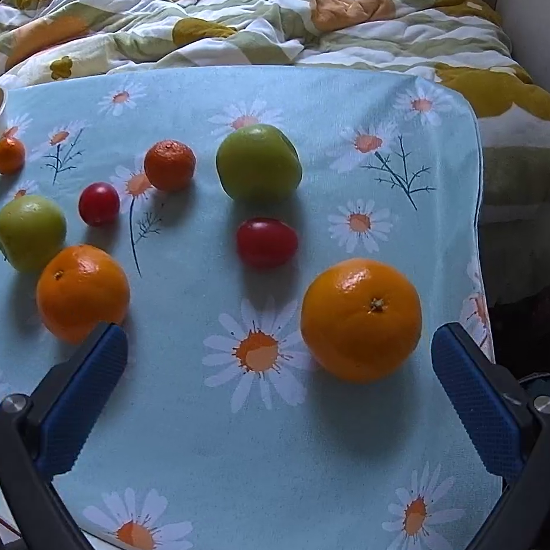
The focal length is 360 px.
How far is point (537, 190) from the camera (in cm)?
38.3
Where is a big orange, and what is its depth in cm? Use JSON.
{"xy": [362, 317], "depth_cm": 14.6}
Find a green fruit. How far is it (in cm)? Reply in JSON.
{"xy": [257, 163], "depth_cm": 20.5}
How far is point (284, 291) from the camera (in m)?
0.206
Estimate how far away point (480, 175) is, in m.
0.197
